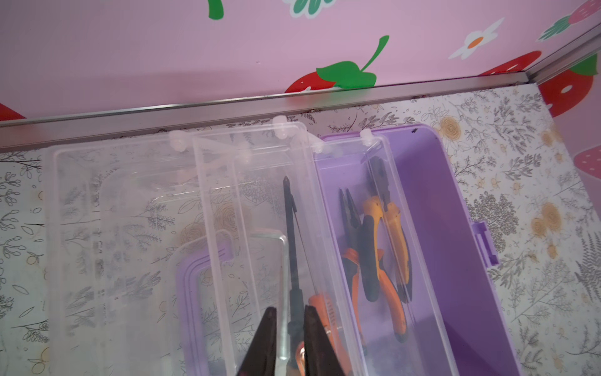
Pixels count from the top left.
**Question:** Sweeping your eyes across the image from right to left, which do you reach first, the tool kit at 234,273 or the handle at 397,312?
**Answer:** The handle

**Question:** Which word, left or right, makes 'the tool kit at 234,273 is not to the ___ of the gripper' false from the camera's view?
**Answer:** Left

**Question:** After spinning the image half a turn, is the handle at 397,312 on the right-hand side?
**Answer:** No

